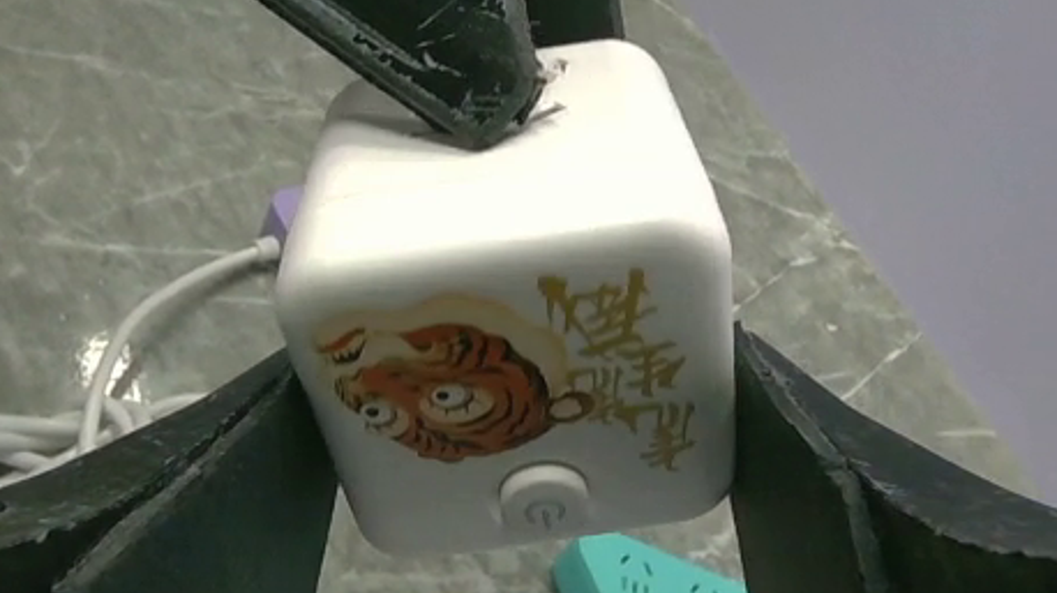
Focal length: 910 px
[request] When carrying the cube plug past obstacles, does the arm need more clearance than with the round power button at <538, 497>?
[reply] Yes
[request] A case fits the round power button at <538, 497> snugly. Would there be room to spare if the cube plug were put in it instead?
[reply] No
